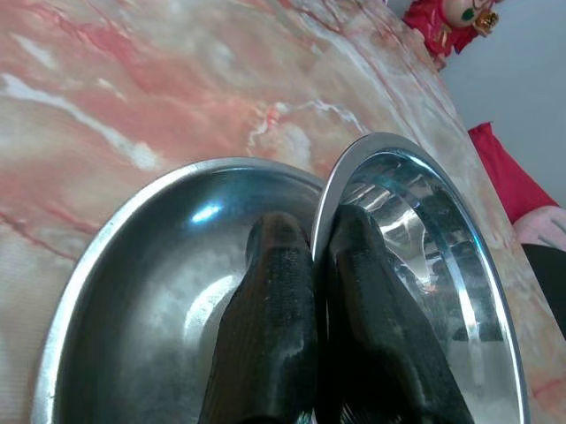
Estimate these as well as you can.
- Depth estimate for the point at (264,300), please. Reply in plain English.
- The camera sees the point at (264,300) at a depth of 6.2 centimeters.
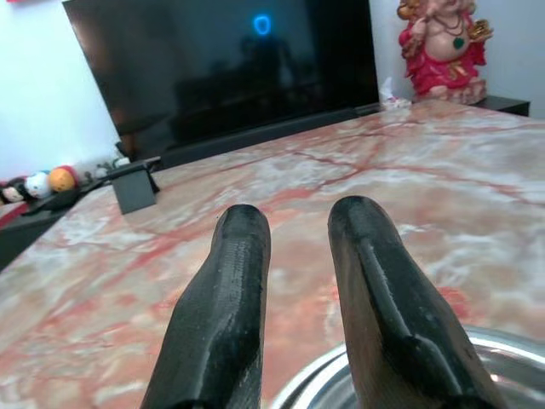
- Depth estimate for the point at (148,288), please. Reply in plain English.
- The camera sees the point at (148,288) at a depth of 37.5 centimeters.
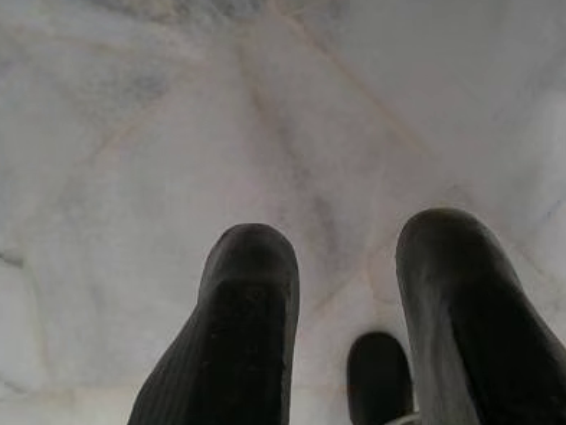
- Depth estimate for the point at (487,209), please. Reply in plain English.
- The camera sees the point at (487,209) at a depth of 66.1 centimeters.
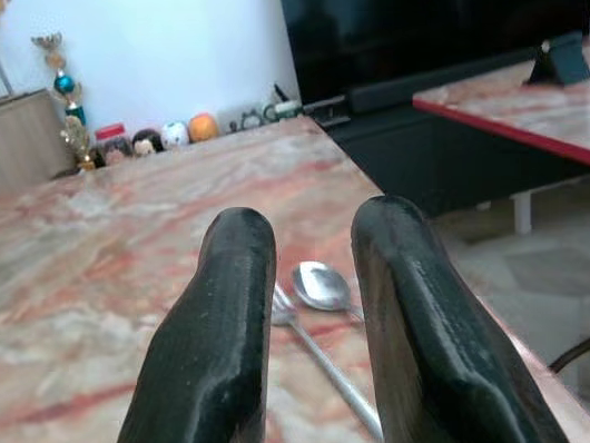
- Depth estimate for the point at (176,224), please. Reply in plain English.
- The camera sees the point at (176,224) at a depth of 59.2 centimeters.
